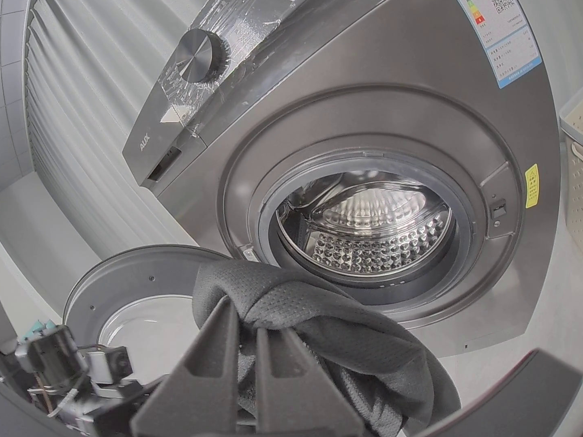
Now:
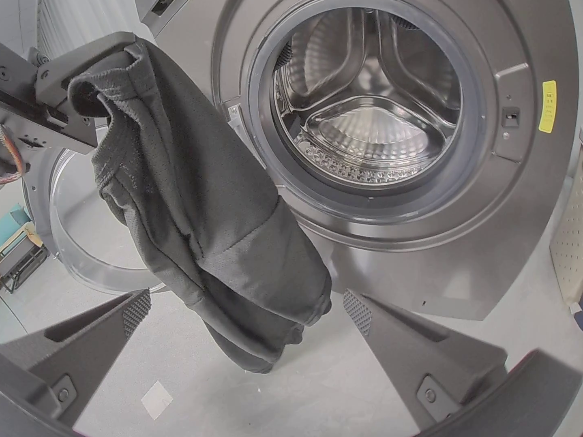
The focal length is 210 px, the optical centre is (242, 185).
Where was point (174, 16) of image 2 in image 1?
[172, 182]
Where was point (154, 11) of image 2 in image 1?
[150, 178]
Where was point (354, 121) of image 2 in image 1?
[354, 202]
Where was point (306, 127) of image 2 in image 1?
[310, 220]
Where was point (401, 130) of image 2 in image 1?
[400, 198]
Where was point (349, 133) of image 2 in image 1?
[353, 215]
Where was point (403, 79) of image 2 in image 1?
hidden
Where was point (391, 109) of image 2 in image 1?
[385, 187]
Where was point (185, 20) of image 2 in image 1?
[184, 186]
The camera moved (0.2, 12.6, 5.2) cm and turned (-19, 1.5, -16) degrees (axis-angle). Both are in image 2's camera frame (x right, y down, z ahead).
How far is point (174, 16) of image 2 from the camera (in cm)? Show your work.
Match in image 1: (172, 182)
Lens distortion: too large to triangulate
Depth by eye ≈ 28.6 cm
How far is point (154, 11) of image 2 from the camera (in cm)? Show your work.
Match in image 1: (150, 178)
Lens distortion: too large to triangulate
Depth by eye ≈ 29.1 cm
